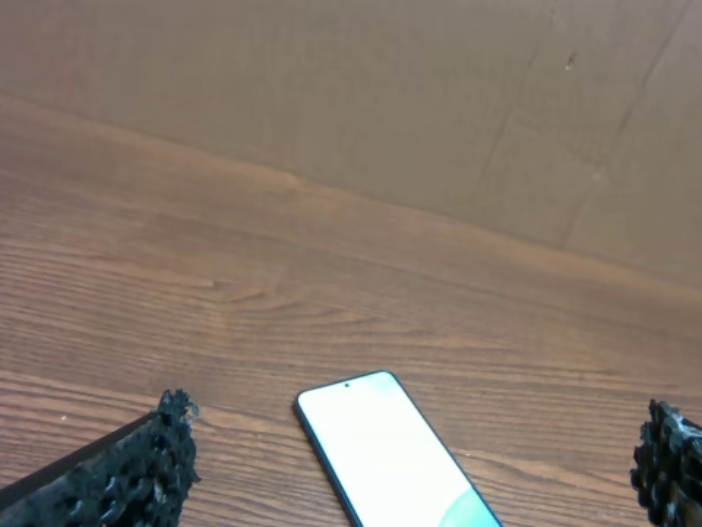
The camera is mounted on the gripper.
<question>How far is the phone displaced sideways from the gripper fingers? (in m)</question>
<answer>left: 0.011 m</answer>
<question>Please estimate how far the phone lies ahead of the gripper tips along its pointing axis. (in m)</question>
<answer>0.118 m</answer>
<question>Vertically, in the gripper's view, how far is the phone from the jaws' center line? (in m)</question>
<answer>down: 0.162 m</answer>
